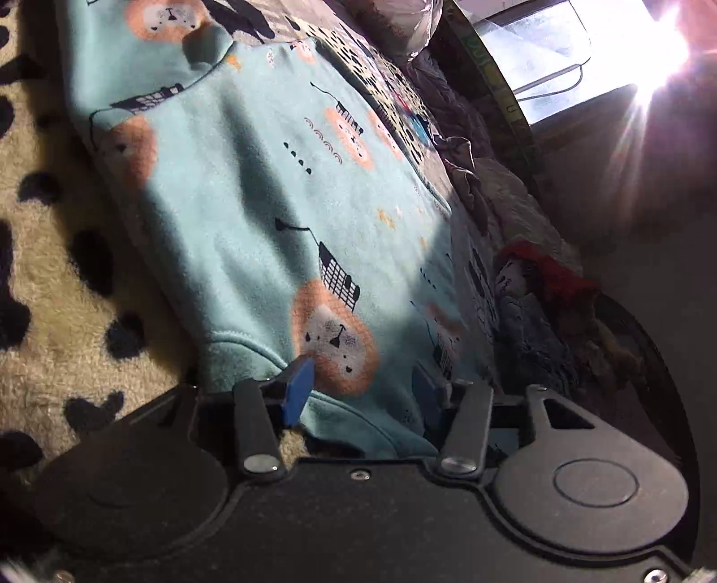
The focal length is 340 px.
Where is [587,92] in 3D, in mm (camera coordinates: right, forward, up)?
(1264, 1297, 1095)

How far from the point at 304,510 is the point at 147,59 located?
184mm

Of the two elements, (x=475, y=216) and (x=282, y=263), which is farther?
(x=475, y=216)

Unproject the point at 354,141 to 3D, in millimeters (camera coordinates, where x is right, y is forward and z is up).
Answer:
(-6, 282, 134)

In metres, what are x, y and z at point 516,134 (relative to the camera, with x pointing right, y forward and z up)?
(0.829, 1.510, 0.823)

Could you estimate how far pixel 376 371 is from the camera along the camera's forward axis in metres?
0.189

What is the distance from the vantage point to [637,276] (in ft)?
4.551

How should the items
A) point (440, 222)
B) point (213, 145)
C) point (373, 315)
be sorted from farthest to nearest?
point (440, 222), point (373, 315), point (213, 145)

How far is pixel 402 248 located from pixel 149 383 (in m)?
0.227

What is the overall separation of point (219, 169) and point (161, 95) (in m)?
0.045

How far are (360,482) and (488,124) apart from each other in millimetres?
1851

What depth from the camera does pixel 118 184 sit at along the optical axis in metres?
0.087

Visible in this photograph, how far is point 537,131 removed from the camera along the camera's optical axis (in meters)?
1.528

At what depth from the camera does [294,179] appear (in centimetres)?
17.9

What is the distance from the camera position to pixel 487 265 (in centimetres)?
72.8

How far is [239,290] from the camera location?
12.4 centimetres

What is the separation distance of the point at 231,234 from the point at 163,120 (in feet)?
0.184

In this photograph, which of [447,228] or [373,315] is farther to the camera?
[447,228]

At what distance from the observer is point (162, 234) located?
0.097m

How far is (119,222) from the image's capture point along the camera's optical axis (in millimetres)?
91

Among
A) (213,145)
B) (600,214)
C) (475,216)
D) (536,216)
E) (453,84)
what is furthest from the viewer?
(600,214)

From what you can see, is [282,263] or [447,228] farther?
[447,228]

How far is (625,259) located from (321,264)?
209.9 centimetres
